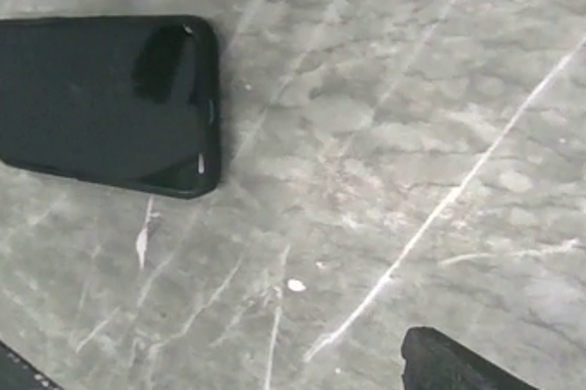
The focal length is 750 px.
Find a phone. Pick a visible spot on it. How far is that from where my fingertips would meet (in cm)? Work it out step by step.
Where the fingertips would meet: at (183, 340), depth ≈ 14.9 cm
Phone: at (100, 79), depth ≈ 33.6 cm
Forward = object depth - fingertip depth = 33.6 - 14.9 = 18.7 cm
Right of the fingertips ≈ -4.5 cm
Down from the fingertips ≈ -9.4 cm
Total distance = √(forward² + right² + down²) = √(18.7² + (-4.5)² + (-9.4)²) = 21.4 cm
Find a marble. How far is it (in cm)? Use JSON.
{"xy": [574, 40], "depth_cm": 21.6}
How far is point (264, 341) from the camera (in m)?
0.32
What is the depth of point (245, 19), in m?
0.29
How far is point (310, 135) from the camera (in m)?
0.28
